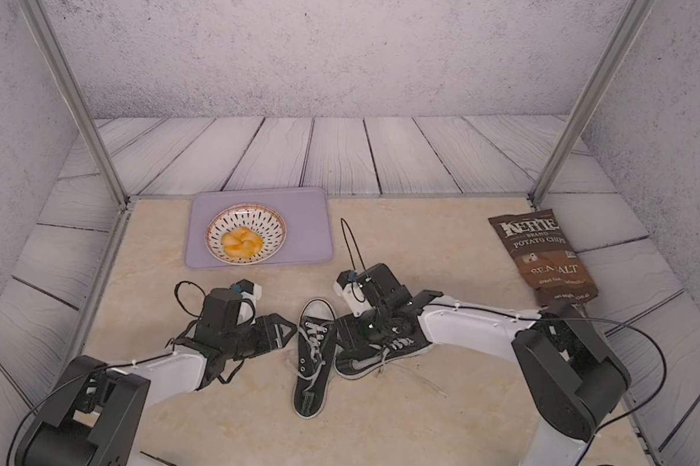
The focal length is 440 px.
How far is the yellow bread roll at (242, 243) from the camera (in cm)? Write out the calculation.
Actual size: about 10.4 cm
Endpoints: (221, 243), (263, 243)
Apparent size = 263 - 221 = 42 px
Distance from the camera = focal length * actual size / apparent size = 440 * 10.4 / 42 = 109.0 cm
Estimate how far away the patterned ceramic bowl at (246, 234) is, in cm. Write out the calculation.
Actual size: about 18.7 cm
Endpoints: (221, 259), (271, 209)
Apparent size = sqrt((271 - 221)^2 + (259 - 209)^2) = 71 px
Distance from the camera = focal length * actual size / apparent size = 440 * 18.7 / 71 = 115.9 cm
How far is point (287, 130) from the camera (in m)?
1.103
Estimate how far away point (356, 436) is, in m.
0.831
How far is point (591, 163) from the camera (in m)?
1.030
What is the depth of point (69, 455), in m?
0.437
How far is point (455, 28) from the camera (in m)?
0.916
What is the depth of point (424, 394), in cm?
88.0
